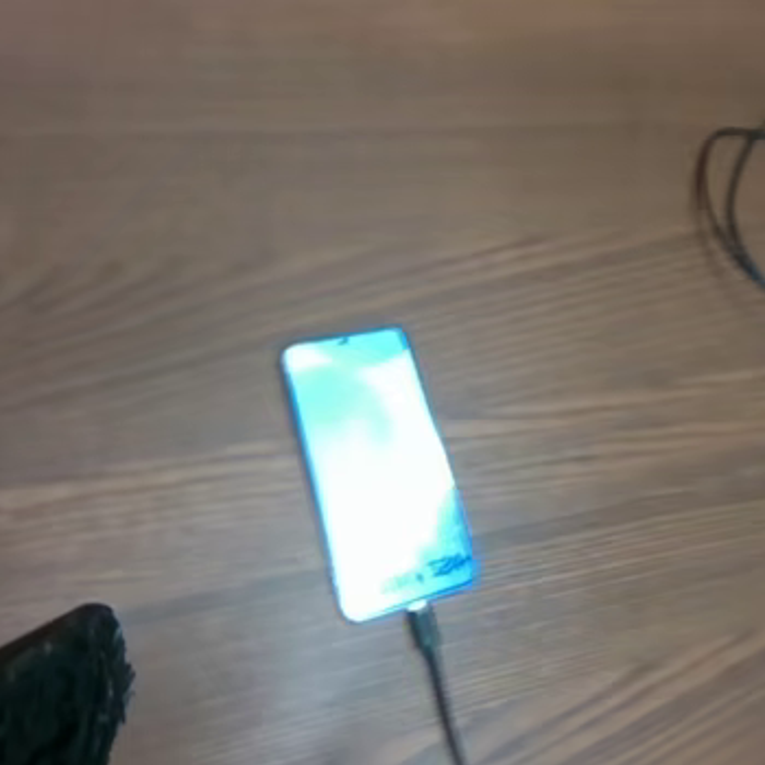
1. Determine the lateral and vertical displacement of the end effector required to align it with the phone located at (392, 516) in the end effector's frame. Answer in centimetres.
In the gripper's frame, pointing the fingers straight at the phone located at (392, 516) calls for a shift of 4.5 centimetres to the left and 16.0 centimetres down.
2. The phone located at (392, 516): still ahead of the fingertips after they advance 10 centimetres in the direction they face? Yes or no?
Yes
